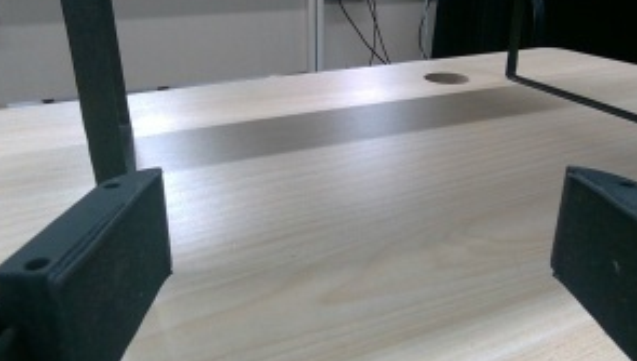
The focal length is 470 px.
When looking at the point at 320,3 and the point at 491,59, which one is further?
the point at 320,3

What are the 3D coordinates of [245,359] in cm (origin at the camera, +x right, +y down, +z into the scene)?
(-2.3, 5.6, 15.0)

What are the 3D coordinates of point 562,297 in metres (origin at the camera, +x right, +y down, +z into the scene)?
(0.090, 0.043, 0.173)

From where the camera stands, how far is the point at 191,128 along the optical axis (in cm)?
33.2

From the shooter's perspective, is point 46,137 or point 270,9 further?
point 270,9

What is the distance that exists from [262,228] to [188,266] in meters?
0.04

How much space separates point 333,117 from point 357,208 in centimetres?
13.0

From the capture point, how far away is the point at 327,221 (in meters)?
0.22

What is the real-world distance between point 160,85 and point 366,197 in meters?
1.26

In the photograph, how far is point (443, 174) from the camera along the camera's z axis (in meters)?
0.26

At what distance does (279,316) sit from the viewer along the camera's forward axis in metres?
0.17

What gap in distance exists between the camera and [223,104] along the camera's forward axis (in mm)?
376

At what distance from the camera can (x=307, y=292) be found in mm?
177

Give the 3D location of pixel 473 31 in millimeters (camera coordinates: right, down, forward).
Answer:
(500, -479, 1475)

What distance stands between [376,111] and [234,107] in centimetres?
11.3

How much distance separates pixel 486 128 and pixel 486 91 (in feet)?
0.30

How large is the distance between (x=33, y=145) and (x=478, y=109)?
0.32m

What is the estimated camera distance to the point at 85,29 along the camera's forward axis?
0.15 m

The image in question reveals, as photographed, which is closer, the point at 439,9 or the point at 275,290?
the point at 275,290

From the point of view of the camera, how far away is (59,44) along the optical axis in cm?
123.3

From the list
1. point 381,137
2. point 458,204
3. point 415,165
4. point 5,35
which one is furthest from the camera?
point 5,35

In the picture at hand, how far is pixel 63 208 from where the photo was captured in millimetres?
240

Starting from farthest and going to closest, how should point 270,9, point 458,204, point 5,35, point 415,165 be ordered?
point 270,9, point 5,35, point 415,165, point 458,204
